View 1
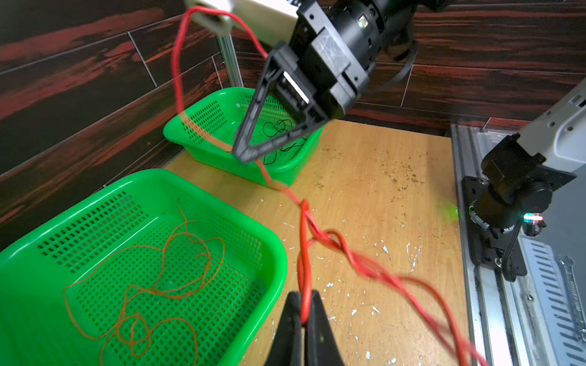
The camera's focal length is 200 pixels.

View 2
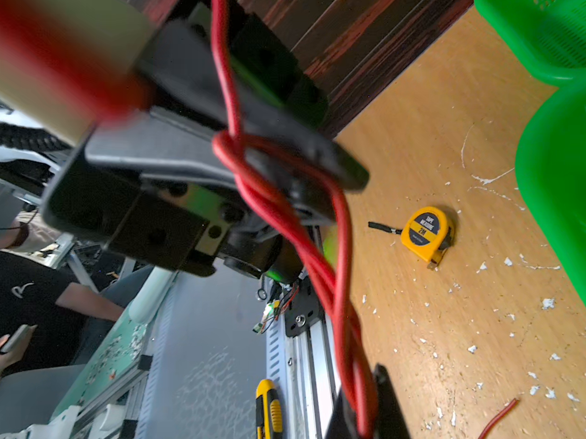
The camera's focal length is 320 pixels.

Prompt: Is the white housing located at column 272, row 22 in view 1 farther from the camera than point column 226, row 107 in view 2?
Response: Yes

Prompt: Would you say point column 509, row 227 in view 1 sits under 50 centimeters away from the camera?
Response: Yes

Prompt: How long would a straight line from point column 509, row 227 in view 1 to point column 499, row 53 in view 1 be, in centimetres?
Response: Approximately 36.6 centimeters

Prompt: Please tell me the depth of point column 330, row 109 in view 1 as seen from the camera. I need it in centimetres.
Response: Approximately 15.7 centimeters

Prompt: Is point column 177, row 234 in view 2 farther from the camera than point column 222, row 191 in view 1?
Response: No

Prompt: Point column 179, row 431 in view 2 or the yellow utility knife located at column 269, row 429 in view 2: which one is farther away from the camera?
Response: Point column 179, row 431 in view 2

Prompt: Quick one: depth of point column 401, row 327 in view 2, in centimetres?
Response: Approximately 34.8 centimeters

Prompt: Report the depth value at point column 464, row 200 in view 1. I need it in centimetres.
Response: Approximately 41.3 centimeters

